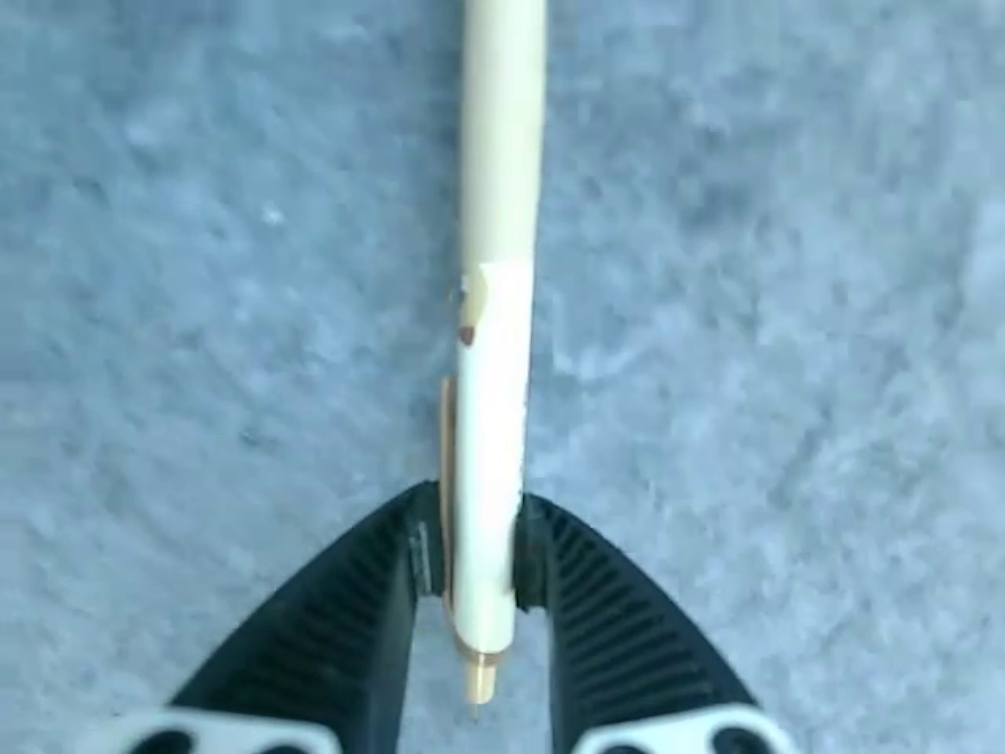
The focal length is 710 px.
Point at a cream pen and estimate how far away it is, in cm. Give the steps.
Pixel: (500, 314)
Edge pixels: (458, 348), (530, 353)
Size in pixels = √((530 − 458)² + (353 − 348)²) = 72 px
Real size ≈ 1.1 cm
Distance from the camera = focal length × real size ÷ size in pixels = 710 × 1.1 ÷ 72 = 10.8 cm
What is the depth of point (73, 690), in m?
0.156
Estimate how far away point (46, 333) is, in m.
0.125
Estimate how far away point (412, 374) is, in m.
0.127
